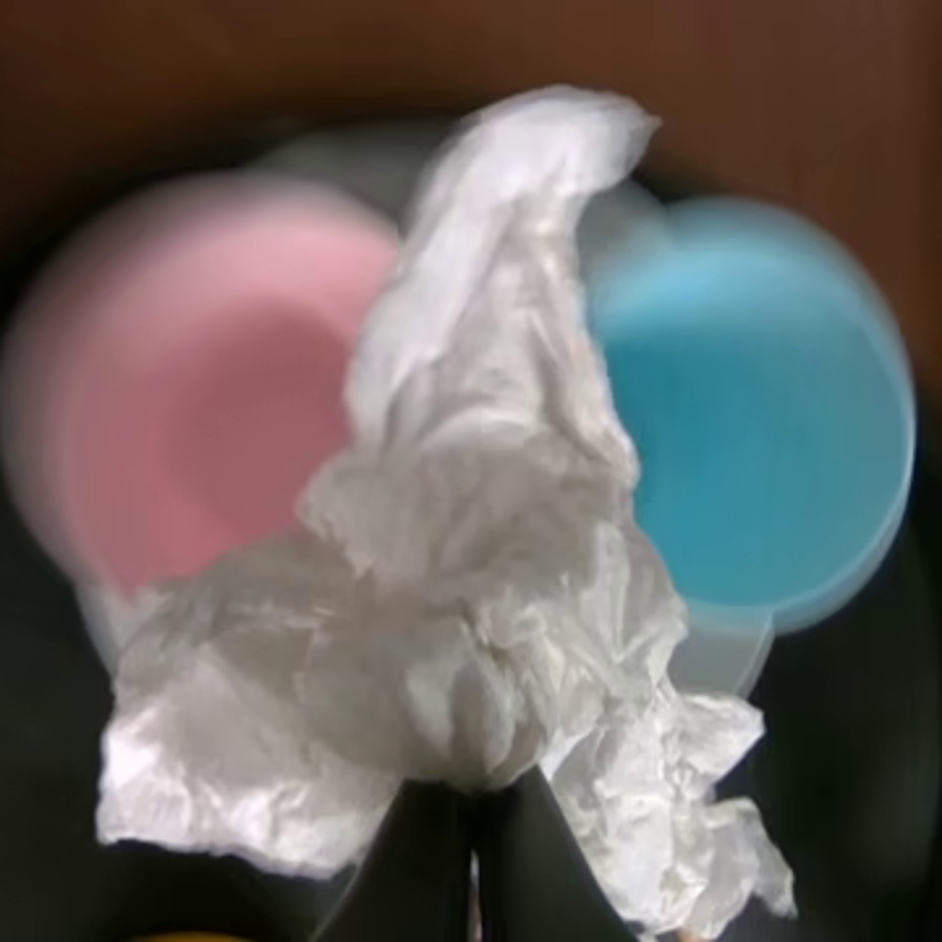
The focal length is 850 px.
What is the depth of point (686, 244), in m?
0.163
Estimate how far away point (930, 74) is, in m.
0.302
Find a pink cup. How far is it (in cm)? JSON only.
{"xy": [194, 315], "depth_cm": 22.1}
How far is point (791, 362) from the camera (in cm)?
18.0
